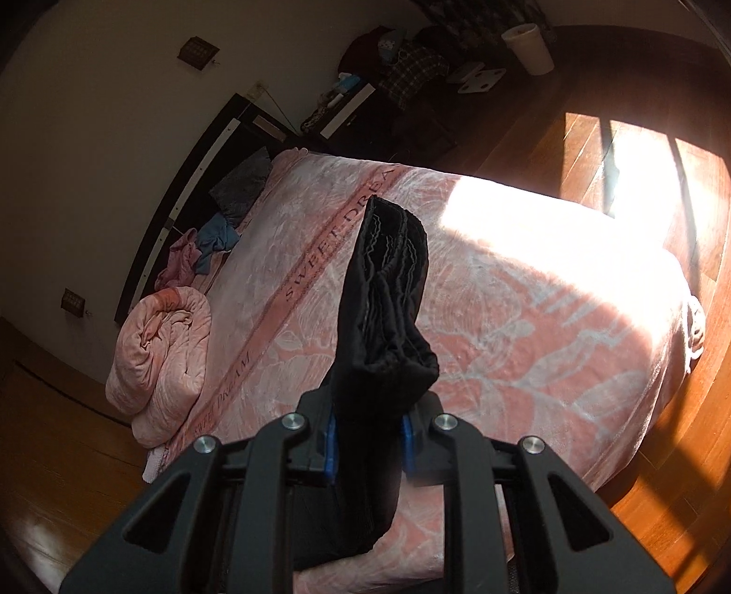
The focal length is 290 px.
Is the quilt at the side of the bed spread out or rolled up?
It is rolled up.

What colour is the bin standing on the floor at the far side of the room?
White or cream

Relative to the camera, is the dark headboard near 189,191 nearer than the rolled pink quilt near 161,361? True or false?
False

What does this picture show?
A gripper holds a piece of dark cloth over a bed in a bedroom with a wooden floor and sunlight coming in.

